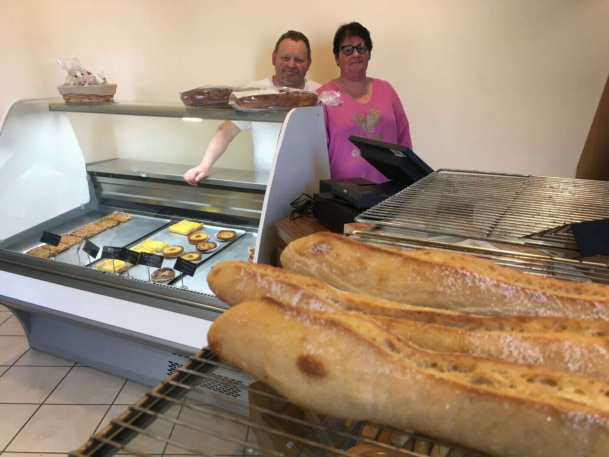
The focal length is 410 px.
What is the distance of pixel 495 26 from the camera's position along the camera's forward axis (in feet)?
10.9

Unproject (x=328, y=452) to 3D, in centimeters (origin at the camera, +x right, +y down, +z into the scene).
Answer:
(4, 41, 76)

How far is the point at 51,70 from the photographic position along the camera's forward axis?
4.42 meters

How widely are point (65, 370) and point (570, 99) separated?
13.9 feet

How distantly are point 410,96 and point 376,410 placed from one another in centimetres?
356

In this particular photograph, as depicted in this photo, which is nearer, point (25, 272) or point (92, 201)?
point (25, 272)

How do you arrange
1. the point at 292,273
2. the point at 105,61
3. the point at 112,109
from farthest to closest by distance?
1. the point at 105,61
2. the point at 112,109
3. the point at 292,273

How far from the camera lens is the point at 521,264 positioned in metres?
0.88

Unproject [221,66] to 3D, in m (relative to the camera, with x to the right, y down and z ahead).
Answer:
(-0.80, -1.55, 3.98)

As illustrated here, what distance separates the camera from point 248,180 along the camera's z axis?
241 centimetres

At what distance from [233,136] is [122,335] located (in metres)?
1.28

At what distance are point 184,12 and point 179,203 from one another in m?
2.21

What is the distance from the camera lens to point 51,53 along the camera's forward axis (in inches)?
171

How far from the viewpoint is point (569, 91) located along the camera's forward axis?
10.7 feet

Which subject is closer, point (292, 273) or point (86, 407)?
point (292, 273)

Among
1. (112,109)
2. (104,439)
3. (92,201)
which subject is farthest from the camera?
(92,201)

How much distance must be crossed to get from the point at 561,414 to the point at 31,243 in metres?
2.99

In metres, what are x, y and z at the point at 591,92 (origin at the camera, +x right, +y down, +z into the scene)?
(2.21, -1.05, 3.20)

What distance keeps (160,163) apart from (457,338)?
2.58 meters

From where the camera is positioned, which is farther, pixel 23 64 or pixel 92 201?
pixel 23 64

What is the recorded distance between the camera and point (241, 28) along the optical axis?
381cm

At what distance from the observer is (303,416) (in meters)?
0.79

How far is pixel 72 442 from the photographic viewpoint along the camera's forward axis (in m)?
2.26
